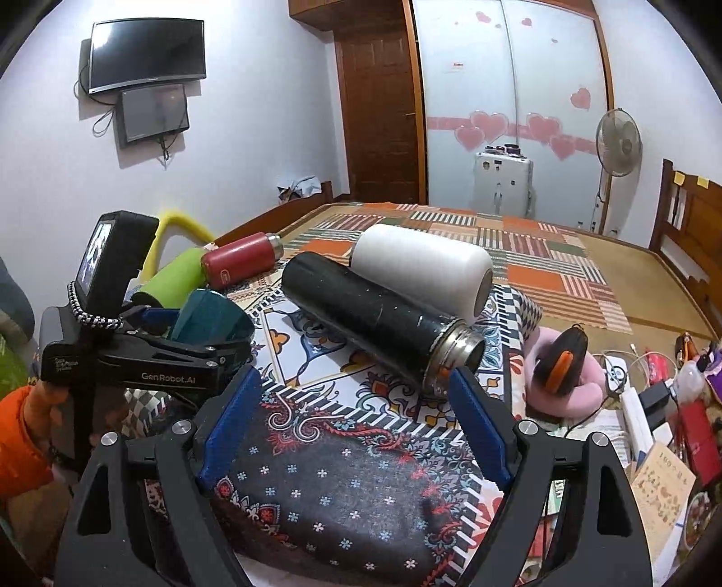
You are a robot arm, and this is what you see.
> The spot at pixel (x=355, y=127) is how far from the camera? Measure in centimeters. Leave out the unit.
249.2
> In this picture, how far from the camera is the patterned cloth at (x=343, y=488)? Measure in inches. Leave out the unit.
5.8
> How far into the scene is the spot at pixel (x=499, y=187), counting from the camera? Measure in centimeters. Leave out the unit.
145.4
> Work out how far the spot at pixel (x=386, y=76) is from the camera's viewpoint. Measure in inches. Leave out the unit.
81.0
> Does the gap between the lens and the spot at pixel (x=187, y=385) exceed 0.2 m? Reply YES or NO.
NO
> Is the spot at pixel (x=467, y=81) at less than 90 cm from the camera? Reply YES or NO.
NO
